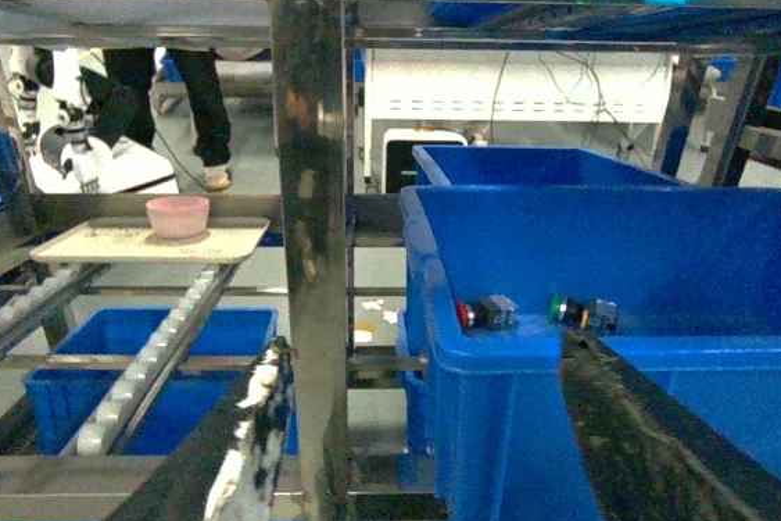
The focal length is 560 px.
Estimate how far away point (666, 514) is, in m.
0.073
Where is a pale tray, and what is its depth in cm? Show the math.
Position in the image: (107, 239)
Edges: (50, 241), (258, 241)
Size in the image = 258 - 50 = 208 px
Real size ≈ 36.0 cm
Distance from the camera = focal length × real size / size in the image = 560 × 36.0 / 208 = 96.9 cm
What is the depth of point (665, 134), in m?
1.105
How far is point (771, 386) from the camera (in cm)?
35.9
